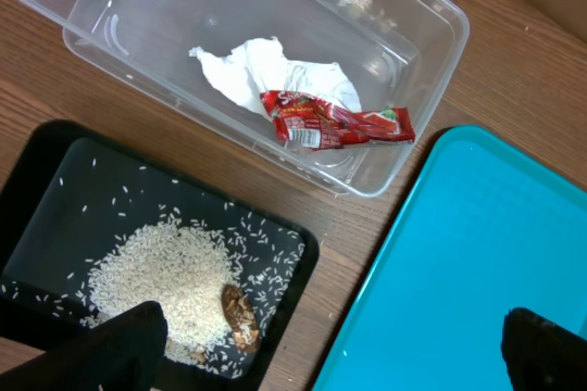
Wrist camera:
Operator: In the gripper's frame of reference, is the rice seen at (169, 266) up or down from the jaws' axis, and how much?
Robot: The gripper's vertical error to the rice seen at (169, 266), expressed in its own frame, is 14.3 cm down.
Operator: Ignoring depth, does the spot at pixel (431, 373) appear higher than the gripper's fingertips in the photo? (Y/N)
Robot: N.
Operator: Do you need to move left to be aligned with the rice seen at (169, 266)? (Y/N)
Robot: Y
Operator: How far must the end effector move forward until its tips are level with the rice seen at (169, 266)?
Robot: The rice seen at (169, 266): 21.0 cm.
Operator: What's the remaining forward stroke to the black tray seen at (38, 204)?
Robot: 21.8 cm forward.
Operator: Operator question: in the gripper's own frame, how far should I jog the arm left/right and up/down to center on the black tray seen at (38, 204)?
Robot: To center the black tray seen at (38, 204) on the tool axis, the gripper moves 27.7 cm left and 7.8 cm down.
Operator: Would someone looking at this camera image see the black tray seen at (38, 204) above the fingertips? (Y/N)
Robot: Y.
